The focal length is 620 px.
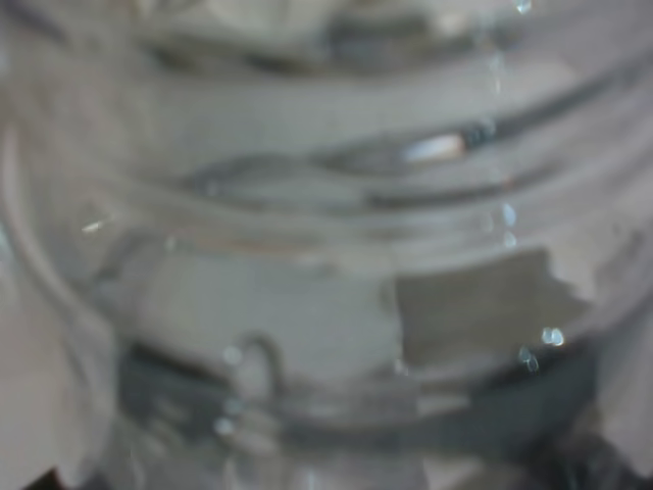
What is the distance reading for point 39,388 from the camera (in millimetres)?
185

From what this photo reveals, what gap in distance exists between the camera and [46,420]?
0.620 ft

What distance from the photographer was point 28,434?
188 millimetres

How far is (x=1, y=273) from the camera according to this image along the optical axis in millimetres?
192
